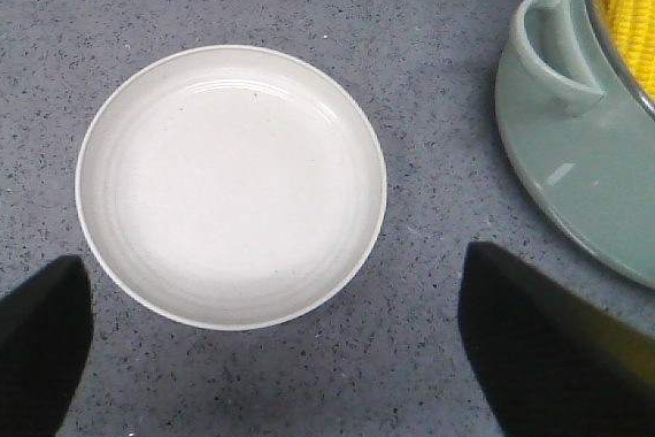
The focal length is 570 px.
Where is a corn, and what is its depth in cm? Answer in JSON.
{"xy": [630, 1], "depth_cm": 31.7}
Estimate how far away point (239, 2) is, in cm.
46.0
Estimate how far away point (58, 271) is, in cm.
10.6
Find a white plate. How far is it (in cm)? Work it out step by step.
Location: (232, 176)
Opposite edges: (76, 187), (385, 187)
Size in pixels = 385 - 76 = 309 px
Actual size: about 19.0 cm
Depth = focal length * actual size / size in pixels = 570 * 19.0 / 309 = 35.0 cm
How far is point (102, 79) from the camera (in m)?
0.41
